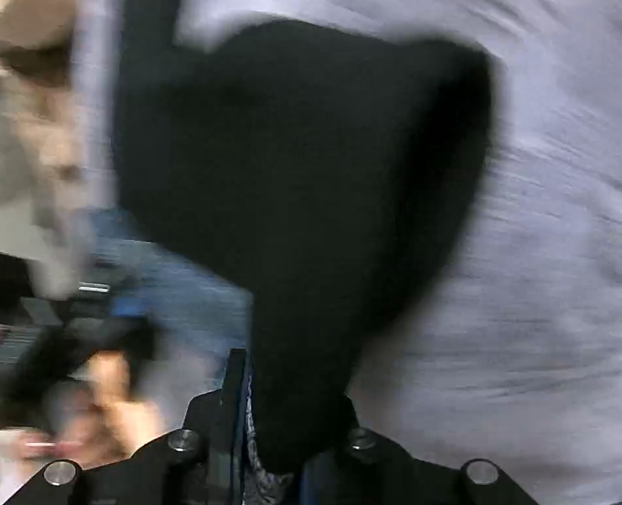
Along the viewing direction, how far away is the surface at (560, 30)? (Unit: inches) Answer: roughly 4.0 in
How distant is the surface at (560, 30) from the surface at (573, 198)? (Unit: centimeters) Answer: roughly 5.8 cm
